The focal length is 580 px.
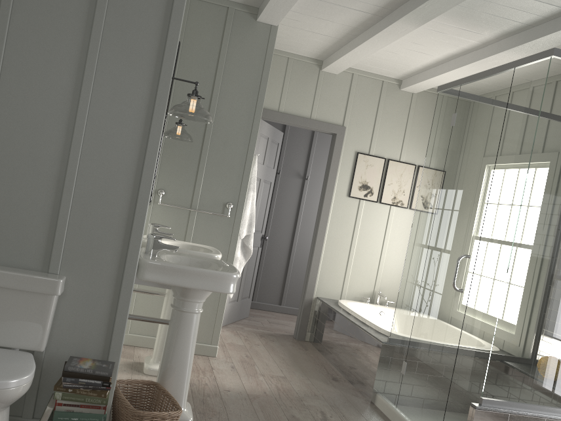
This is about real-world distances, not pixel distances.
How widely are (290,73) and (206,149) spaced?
5.24ft

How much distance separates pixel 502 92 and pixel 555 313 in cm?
128

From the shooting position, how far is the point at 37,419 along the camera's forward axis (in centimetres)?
267

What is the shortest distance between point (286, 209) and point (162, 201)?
2.80m

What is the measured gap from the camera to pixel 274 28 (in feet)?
15.1

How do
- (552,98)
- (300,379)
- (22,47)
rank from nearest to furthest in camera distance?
(22,47)
(552,98)
(300,379)

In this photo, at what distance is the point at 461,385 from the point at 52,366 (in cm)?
219

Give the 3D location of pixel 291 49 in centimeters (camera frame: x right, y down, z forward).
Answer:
(11, -153, 556)

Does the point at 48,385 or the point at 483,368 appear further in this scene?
the point at 483,368

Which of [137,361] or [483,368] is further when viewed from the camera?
[137,361]

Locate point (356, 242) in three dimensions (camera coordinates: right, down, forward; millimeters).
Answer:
(770, 325, 5929)

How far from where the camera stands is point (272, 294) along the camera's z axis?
712 centimetres

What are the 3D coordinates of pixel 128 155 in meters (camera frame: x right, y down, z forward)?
(-0.72, -0.26, 2.71)

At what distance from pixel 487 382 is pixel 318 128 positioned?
3.27 meters

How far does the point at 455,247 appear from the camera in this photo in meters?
3.61

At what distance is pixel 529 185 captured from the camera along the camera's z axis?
121 inches

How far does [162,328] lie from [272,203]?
3316mm

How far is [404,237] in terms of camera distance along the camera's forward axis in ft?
19.9

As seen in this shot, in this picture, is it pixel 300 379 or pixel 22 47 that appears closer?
pixel 22 47

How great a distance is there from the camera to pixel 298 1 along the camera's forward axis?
14.0 feet

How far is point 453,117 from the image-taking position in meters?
3.94

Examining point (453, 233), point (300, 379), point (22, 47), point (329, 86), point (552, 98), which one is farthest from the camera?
point (329, 86)

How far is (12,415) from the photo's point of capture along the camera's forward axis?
265 centimetres
